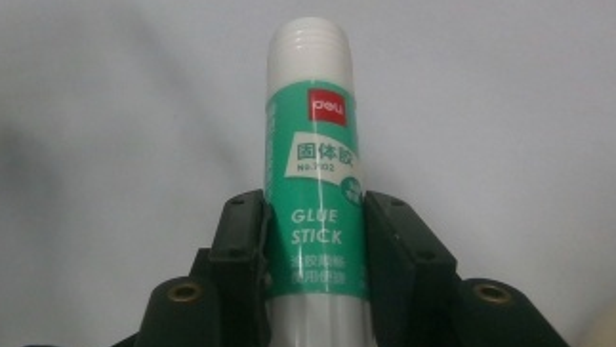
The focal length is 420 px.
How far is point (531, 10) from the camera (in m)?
0.24
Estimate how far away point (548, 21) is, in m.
0.23
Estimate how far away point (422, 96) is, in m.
0.21
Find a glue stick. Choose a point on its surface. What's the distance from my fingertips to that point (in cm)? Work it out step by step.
Where the fingertips would meet: pixel (304, 229), depth: about 11.2 cm
Glue stick: pixel (315, 292), depth: about 7.2 cm
Ahead = object depth - fingertip depth = 7.2 - 11.2 = -4.0 cm
Right of the fingertips: about -0.1 cm
Down from the fingertips: about 0.9 cm
Straight-line distance = sqrt(ahead^2 + right^2 + down^2) = sqrt((-4.0)^2 + (-0.1)^2 + 0.9^2) = 4.1 cm
